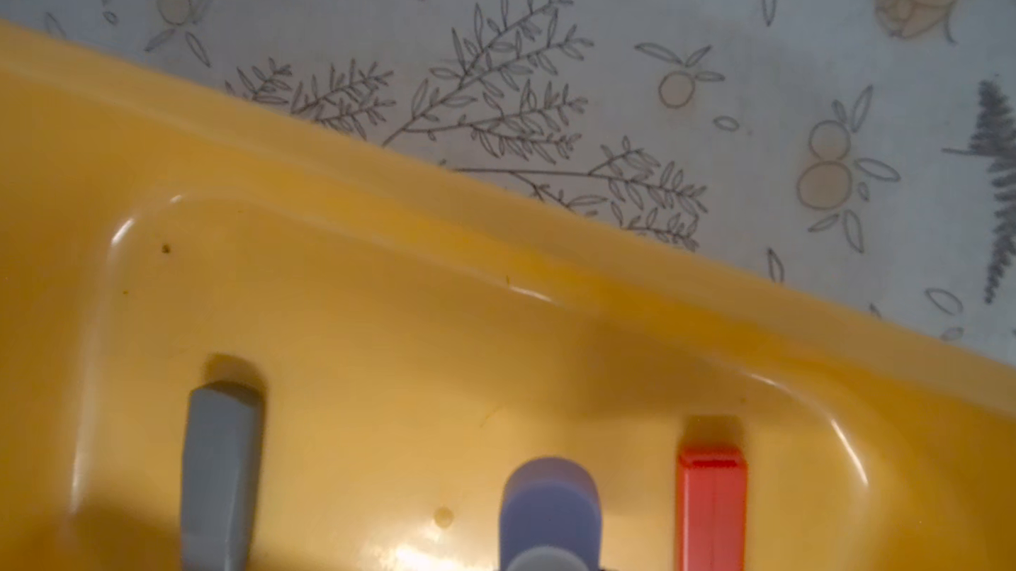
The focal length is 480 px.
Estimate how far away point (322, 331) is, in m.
0.131
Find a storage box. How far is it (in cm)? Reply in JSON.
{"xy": [20, 123], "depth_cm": 9.3}
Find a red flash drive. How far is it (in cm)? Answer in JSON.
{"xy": [713, 559], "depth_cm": 12.3}
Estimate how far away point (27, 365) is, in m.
0.130
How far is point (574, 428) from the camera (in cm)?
12.9
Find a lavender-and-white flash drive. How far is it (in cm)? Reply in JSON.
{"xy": [548, 499], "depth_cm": 8.4}
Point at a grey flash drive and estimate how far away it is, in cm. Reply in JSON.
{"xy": [222, 484], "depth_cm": 13.2}
